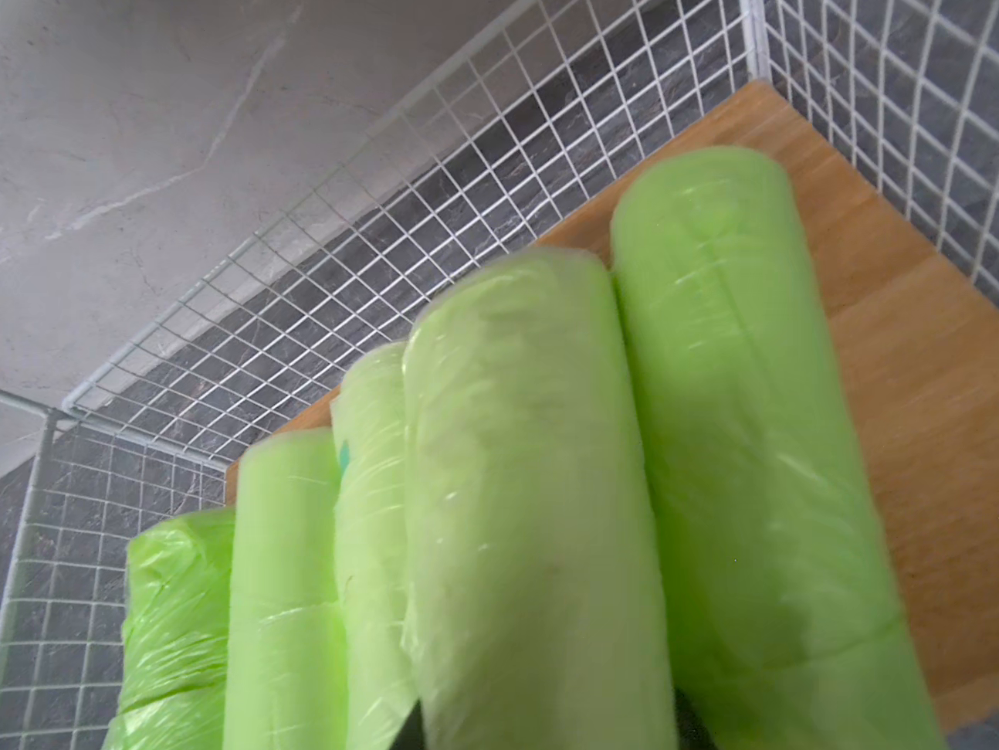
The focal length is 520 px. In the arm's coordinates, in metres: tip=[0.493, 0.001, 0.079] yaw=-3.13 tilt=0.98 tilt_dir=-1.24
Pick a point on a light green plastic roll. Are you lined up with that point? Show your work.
Light green plastic roll: pixel (539, 513)
Spot straight below the gripper: (565, 711)
Error right in the image ≈ 0.011 m, after correcting for the viewing angle (in raw pixels, the point is left of the landing spot)
Error up in the image ≈ 0.025 m
Image right, in the arm's axes = (cos(yaw), sin(yaw)) = (cos(-3.13), sin(-3.13)) = (-1.000, -0.012)
Image up, in the arm's axes = (-sin(yaw), cos(yaw)) = (0.012, -1.000)
Move = error right × image right + error up × image up = 0.011 × (-1.000, -0.012) + 0.025 × (0.012, -1.000) = (-0.011, -0.025) m
Target = tip + move = (0.493, 0.001) + (-0.011, -0.025) = (0.482, -0.024) m
Length of the move = √((-0.011)² + (-0.025)²) = 0.027 m
Lined up (within 0.02 m)? 0.027 ≥ 0.02, so no
